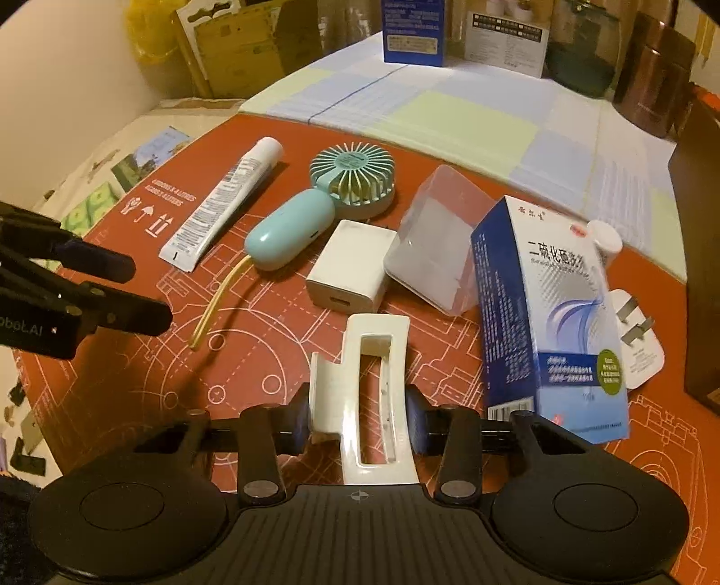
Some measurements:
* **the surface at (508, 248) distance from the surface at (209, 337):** 17.7 cm
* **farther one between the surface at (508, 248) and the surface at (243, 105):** the surface at (243, 105)
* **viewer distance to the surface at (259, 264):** 20.5 cm
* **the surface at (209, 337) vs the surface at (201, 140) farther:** the surface at (201, 140)
